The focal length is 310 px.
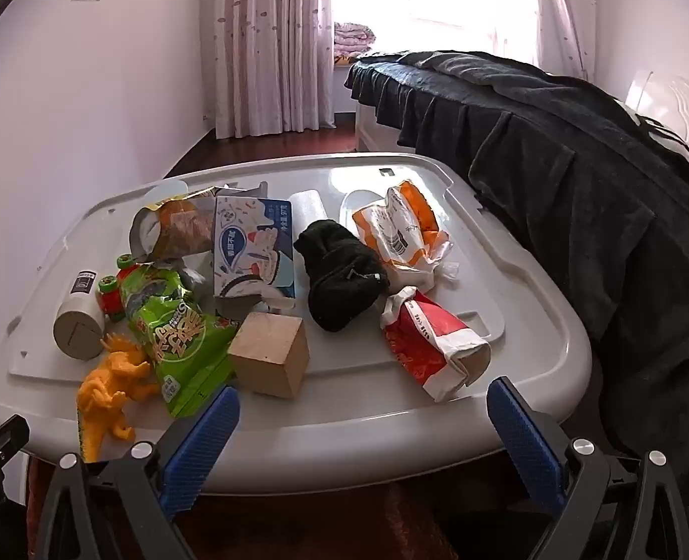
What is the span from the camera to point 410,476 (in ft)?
0.48

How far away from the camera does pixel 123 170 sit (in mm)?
867

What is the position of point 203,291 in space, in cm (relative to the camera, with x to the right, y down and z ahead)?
(-10.7, 0.8, 21.6)

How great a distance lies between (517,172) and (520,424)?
1.116 ft

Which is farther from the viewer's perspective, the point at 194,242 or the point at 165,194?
the point at 165,194

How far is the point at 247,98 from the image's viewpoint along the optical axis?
1.70m

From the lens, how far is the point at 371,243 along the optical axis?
0.25 meters

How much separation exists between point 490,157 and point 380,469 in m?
0.37

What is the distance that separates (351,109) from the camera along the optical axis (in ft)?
6.61

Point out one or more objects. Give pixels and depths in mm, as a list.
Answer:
- red-and-white creased wrapper [431,343]: 157 mm
- green crinkled snack bag [181,338]: 165 mm
- dark bed cover [585,193]: 216 mm
- grey moulded plastic lid [535,303]: 232 mm
- blue-and-white printed carton [253,248]: 190 mm
- black knitted cloth glove [341,278]: 194 mm

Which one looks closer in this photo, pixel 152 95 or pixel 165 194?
pixel 165 194

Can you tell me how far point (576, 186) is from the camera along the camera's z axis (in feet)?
0.74

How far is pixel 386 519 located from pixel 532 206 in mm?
335

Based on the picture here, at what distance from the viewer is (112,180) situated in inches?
31.28

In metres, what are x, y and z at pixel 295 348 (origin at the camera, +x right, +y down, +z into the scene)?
(-0.027, 0.038, 0.166)

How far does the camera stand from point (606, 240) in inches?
7.77

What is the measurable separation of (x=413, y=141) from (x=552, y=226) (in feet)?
1.44

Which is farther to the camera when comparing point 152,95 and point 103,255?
point 152,95
